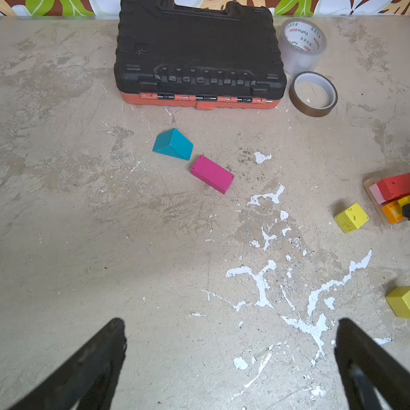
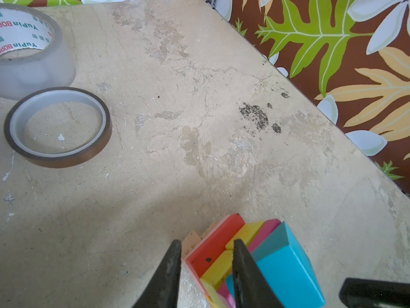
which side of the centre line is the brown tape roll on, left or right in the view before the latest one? right
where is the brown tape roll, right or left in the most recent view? left
